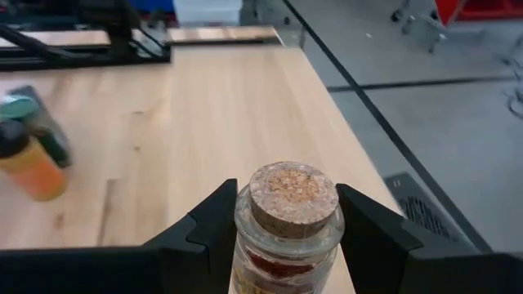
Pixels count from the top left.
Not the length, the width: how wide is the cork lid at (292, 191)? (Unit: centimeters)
~2.8 cm.

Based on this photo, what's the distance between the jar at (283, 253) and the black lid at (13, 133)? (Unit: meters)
~0.370 m.

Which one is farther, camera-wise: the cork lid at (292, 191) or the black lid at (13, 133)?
The black lid.

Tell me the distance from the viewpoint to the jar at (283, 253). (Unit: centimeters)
~7.9 cm.

